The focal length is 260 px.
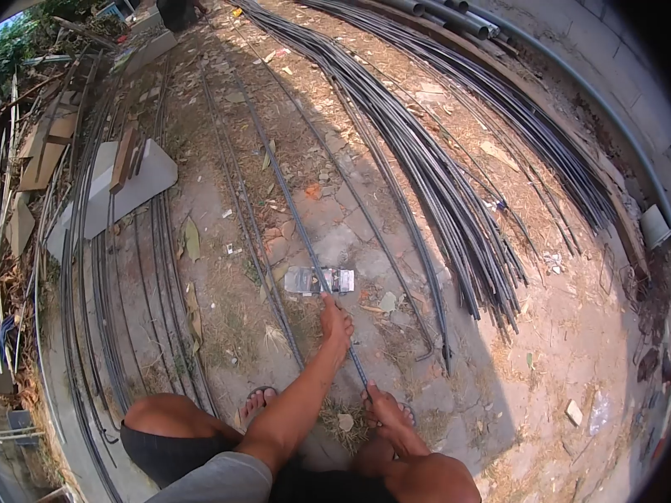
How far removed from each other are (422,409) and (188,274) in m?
0.79

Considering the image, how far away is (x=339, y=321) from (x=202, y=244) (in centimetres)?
51.3

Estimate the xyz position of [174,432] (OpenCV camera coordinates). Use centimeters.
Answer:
(-17.9, 20.7, 19.5)

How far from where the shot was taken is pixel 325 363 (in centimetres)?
45.4

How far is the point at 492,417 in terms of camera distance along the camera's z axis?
52.1 cm

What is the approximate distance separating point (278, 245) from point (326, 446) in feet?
1.90

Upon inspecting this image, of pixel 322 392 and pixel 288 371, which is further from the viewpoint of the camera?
pixel 288 371

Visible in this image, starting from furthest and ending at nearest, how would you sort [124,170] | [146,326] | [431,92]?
[431,92]
[146,326]
[124,170]

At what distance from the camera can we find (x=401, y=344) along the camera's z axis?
619 mm

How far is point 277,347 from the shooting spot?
2.083ft

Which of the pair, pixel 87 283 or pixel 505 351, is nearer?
pixel 505 351

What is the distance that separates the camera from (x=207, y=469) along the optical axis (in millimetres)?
185

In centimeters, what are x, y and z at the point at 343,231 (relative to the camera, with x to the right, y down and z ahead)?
(2.4, -5.7, 73.2)

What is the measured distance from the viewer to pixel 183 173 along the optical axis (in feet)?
2.70

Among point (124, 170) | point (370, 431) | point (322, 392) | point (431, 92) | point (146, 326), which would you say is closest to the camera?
point (322, 392)

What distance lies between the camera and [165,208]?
79.3 centimetres

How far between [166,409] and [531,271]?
0.98m

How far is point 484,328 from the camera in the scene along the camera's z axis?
62.8 centimetres

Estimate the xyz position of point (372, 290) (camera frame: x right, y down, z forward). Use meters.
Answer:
(0.098, 0.102, 0.672)

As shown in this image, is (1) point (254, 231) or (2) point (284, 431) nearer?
(2) point (284, 431)

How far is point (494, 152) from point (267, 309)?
0.99 m

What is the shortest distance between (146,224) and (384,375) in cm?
95.3

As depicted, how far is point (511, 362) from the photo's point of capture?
1.914 ft
